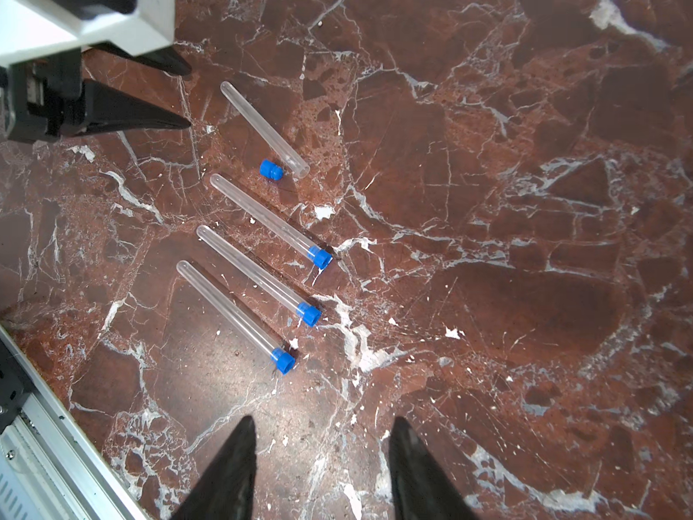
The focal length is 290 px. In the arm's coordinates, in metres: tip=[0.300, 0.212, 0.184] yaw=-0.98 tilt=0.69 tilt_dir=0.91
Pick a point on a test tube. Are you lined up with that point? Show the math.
Test tube: pixel (236, 316)
Going straight down, the gripper lands at: (370, 361)
Gap right in the picture ≈ -0.135 m
Gap up in the picture ≈ 0.035 m
Picture right, in the arm's axes = (cos(yaw), sin(yaw)) = (cos(-0.98), sin(-0.98)) = (0.557, -0.830)
Picture up, in the arm's axes = (-sin(yaw), cos(yaw)) = (0.830, 0.557)
Move = gap right * picture right + gap up * picture up = -0.135 * (0.557, -0.830) + 0.035 * (0.830, 0.557) = (-0.046, 0.132) m
Target = tip + move = (0.300, 0.212) + (-0.046, 0.132) = (0.254, 0.344) m
Length of the move = sqrt((-0.046)^2 + 0.132^2) = 0.140 m
Lined up (within 0.02 m)? 0.140 >= 0.02, so no
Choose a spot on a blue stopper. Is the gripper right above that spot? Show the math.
Blue stopper: pixel (282, 358)
Going straight down, the gripper lands at: (370, 361)
Gap right in the picture ≈ -0.079 m
Gap up in the picture ≈ 0.001 m
Picture right, in the arm's axes = (cos(yaw), sin(yaw)) = (cos(-0.98), sin(-0.98)) = (0.557, -0.830)
Picture up, in the arm's axes = (-sin(yaw), cos(yaw)) = (0.830, 0.557)
Move = gap right * picture right + gap up * picture up = -0.079 * (0.557, -0.830) + 0.001 * (0.830, 0.557) = (-0.043, 0.066) m
Target = tip + move = (0.300, 0.212) + (-0.043, 0.066) = (0.257, 0.278) m
Length of the move = sqrt((-0.043)^2 + 0.066^2) = 0.079 m
Lined up (within 0.02 m)? 0.079 >= 0.02, so no
